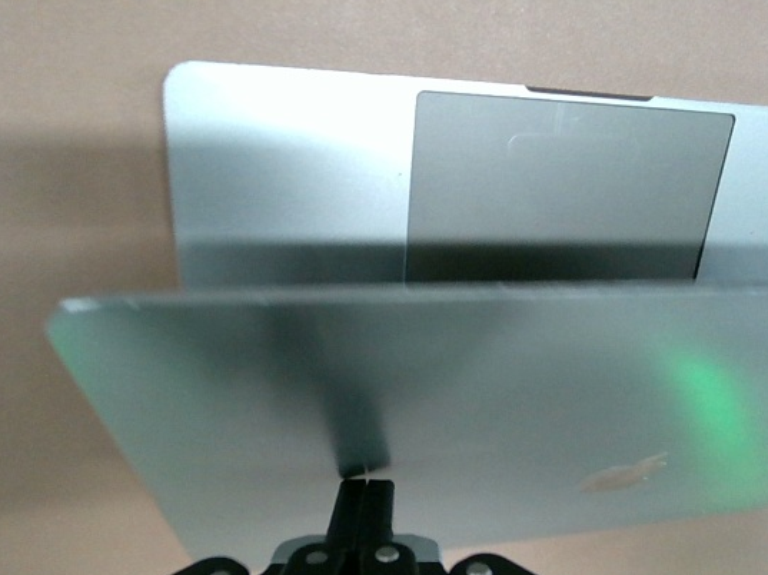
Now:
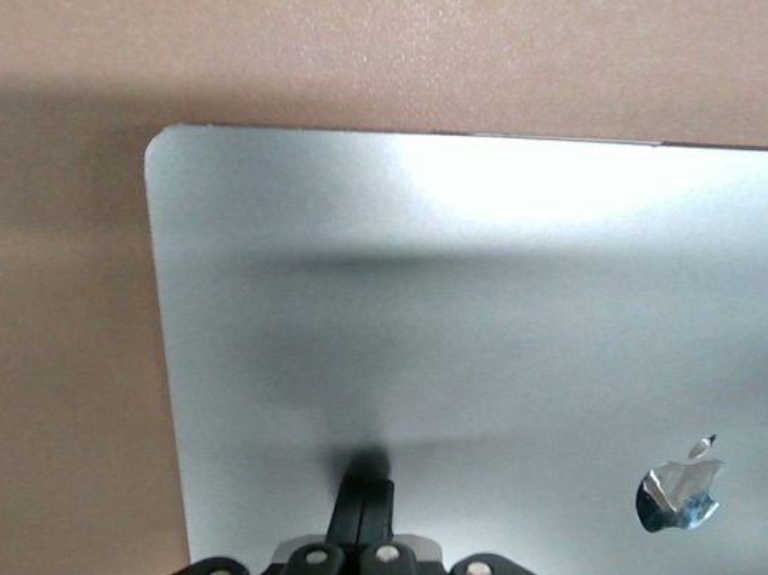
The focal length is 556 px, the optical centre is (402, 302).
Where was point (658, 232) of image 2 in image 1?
[530, 154]
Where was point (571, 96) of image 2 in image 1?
[463, 54]
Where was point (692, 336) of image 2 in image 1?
[563, 236]
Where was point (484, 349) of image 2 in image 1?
[407, 240]
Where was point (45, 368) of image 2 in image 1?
[81, 248]
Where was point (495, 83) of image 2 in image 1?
[408, 43]
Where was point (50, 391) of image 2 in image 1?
[84, 266]
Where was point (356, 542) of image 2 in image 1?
on the gripper
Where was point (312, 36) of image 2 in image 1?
[279, 6]
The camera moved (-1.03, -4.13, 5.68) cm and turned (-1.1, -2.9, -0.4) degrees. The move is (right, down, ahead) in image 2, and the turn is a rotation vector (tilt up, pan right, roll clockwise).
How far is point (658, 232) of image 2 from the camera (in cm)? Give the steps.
Same point in image 1: (530, 154)
Lens distortion: small
Without the rotation = (530, 154) rotated by (1.1, 2.9, 0.4) degrees = (562, 141)
Disparity in x = 562 − 658 = -96 px
Pixels from centre = 562 − 402 = 160 px
Depth = (focal length × move right − pixels from centre × move ahead) / disparity = (556 × (-1.03) − 160 × 5.68) / (-96) = (-572.68 − 908.8) / (-96) = -1481.48 / (-96) = 15.4 cm
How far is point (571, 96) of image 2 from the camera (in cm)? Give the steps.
Same point in image 1: (463, 54)
Lens distortion: small
Without the rotation = (463, 54) rotated by (1.1, 2.9, 0.4) degrees = (494, 40)
Disparity in x = 494 − 571 = -77 px
Pixels from centre = 494 − 402 = 92 px
Depth = (focal length × move right − pixels from centre × move ahead) / disparity = (556 × (-1.03) − 92 × 5.68) / (-77) = (-572.68 − 522.56) / (-77) = -1095.24 / (-77) = 14.2 cm
